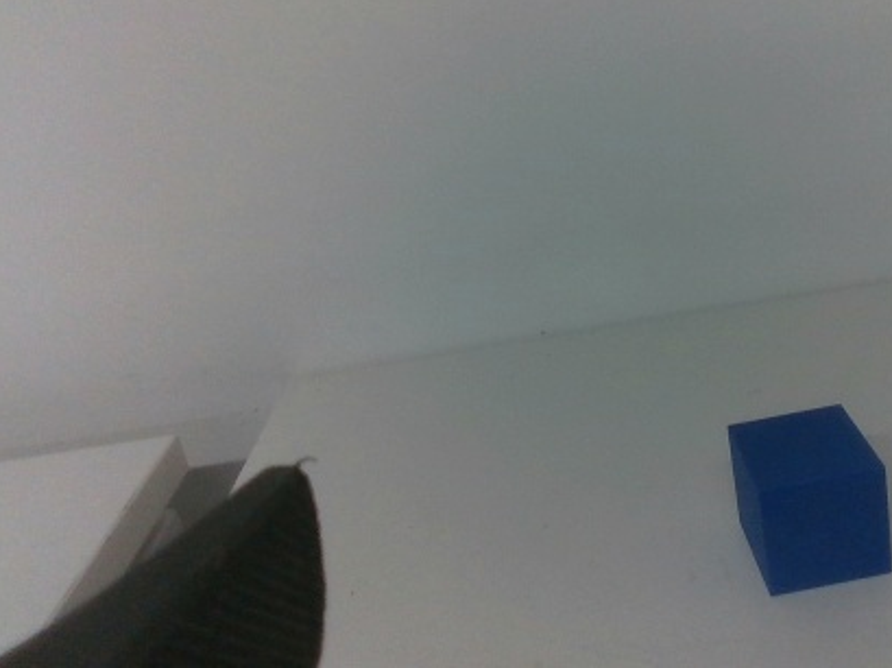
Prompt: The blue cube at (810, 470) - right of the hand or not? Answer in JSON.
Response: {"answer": true}

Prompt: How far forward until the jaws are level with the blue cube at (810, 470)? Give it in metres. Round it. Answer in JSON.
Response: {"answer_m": 0.23}

